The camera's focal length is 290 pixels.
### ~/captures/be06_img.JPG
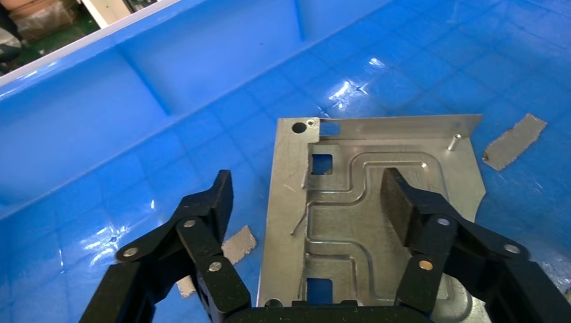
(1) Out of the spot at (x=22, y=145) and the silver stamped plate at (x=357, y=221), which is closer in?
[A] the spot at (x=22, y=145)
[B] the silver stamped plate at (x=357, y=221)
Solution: B
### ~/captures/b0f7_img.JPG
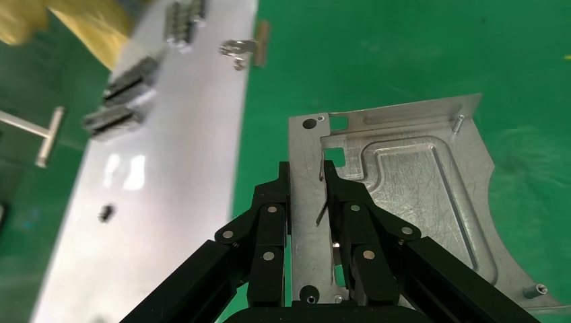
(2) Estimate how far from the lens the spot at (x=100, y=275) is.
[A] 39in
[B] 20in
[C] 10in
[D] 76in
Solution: B
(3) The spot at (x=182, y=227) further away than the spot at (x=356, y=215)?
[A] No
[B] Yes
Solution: B
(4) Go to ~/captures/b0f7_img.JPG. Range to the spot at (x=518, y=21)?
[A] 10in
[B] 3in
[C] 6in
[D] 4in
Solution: A
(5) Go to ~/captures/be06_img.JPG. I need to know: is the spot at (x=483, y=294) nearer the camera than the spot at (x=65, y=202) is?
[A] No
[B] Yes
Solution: B
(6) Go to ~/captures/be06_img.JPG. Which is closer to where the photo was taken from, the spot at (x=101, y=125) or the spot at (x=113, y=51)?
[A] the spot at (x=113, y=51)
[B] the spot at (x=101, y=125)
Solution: A
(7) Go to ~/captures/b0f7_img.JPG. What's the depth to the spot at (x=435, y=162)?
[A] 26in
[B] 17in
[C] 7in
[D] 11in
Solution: C
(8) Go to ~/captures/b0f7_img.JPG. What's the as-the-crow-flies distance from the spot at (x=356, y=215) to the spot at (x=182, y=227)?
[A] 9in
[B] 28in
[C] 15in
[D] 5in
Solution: C
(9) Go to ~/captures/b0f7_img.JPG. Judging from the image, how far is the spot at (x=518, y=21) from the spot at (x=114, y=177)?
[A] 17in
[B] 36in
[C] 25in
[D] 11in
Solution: C
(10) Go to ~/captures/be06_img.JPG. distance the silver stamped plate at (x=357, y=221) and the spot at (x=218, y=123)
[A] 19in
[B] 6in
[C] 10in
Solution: B
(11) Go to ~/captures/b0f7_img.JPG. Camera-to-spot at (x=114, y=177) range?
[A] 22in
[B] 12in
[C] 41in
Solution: A
